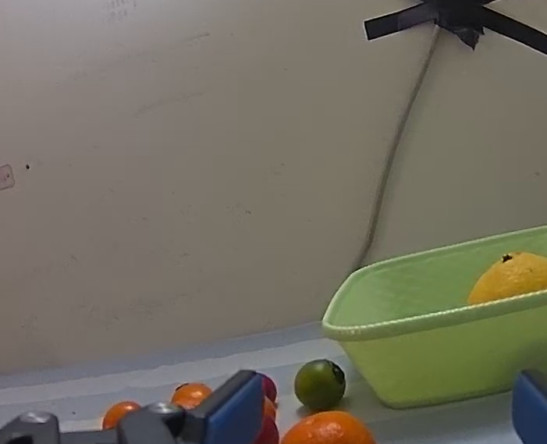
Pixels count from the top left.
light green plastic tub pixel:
(x=399, y=324)
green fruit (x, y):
(x=318, y=385)
